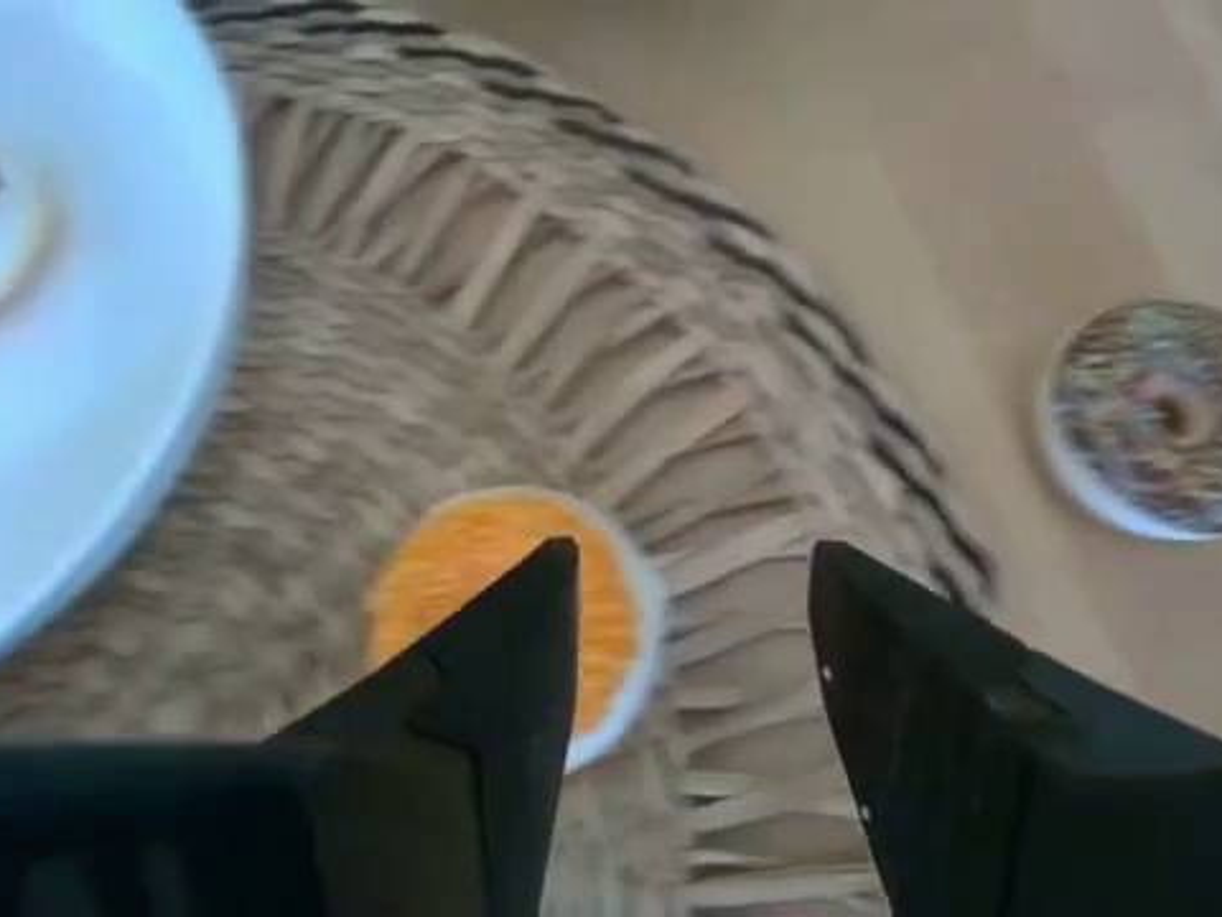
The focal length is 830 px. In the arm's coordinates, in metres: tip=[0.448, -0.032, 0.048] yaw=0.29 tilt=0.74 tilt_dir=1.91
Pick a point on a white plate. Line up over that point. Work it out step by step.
White plate: at (3, 436)
Where the gripper would land: (696, 652)
Offset right in the image ≈ -0.139 m
Offset up in the image ≈ 0.041 m
Image right, in the arm's axes = (cos(yaw), sin(yaw)) = (cos(0.29), sin(0.29)) = (0.958, 0.286)
Image up, in the arm's axes = (-sin(yaw), cos(yaw)) = (-0.286, 0.958)
Move = offset right × image right + offset up × image up = -0.139 × (0.958, 0.286) + 0.041 × (-0.286, 0.958) = (-0.145, 0.000) m
Target = tip + move = (0.448, -0.032) + (-0.145, 0.000) = (0.303, -0.032) m
Distance to move = √((-0.145)² + 0.000²) = 0.145 m
Lined up before the move (within 0.02 m)? 0.145 ≥ 0.02, so no
